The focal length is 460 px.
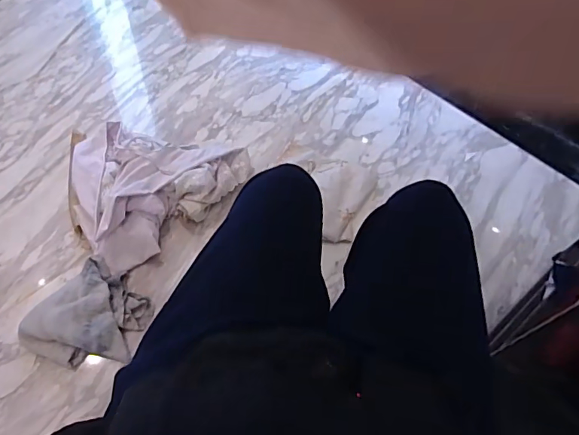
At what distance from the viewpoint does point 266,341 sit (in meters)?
0.461

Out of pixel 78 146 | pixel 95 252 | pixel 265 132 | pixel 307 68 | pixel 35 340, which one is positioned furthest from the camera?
pixel 307 68

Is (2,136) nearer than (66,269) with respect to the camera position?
No

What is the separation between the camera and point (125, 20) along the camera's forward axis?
167.6cm

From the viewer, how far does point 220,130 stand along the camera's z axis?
1469 millimetres

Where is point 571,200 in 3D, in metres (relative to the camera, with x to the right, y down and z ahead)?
(0.786, -0.045, 1.401)

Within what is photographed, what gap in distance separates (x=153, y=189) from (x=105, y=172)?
142mm

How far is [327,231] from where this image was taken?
1.324 meters

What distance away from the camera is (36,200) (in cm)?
126.7

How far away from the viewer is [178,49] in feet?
5.362

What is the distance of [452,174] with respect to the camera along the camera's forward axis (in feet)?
4.714

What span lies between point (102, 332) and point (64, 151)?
624 mm

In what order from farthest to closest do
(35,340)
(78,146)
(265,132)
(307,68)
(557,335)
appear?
(307,68) > (265,132) > (78,146) > (35,340) > (557,335)

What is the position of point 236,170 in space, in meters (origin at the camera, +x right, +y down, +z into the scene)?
(-0.160, -0.137, 1.324)

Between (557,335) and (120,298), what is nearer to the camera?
(557,335)

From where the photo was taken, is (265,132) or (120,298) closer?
(120,298)

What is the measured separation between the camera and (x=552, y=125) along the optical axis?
1494mm

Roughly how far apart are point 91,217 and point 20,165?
36.8 cm

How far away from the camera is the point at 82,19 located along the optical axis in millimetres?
1686

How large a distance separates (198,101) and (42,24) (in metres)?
0.726

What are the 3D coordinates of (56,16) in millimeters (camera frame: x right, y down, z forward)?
(-897, -768, 1682)

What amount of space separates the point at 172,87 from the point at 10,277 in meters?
0.809

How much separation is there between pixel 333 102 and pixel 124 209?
0.796 m
